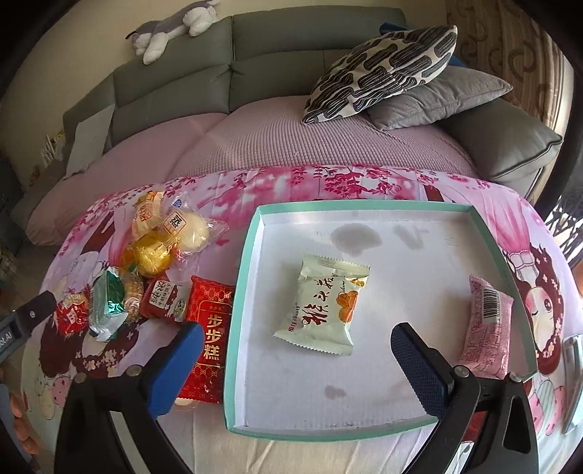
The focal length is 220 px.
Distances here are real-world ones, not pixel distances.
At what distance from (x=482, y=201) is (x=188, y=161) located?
60.5cm

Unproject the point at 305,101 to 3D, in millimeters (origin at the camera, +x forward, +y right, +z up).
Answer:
(583, 30, 490)

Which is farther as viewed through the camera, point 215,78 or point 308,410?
point 215,78

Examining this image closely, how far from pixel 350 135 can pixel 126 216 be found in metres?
0.47

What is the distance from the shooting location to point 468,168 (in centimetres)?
35.2

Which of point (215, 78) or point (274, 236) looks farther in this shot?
point (215, 78)

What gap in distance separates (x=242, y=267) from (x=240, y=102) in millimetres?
864

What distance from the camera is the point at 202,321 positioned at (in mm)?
181

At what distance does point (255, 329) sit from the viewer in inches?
7.72

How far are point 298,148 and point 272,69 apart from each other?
58.6 cm

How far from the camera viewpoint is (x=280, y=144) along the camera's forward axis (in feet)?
1.34

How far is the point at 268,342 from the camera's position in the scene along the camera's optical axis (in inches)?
7.40

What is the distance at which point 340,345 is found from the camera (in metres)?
0.17

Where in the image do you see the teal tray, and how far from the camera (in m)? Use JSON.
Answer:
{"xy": [240, 276], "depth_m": 0.200}

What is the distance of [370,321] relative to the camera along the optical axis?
0.19 metres

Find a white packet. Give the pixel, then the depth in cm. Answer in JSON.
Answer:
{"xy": [323, 304], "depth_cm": 18.3}

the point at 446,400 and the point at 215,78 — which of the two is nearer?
the point at 446,400

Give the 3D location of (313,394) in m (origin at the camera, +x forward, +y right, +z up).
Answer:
(0.157, 0.014, -0.111)

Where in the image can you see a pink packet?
(486, 328)

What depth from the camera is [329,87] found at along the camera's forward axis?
39.3 cm
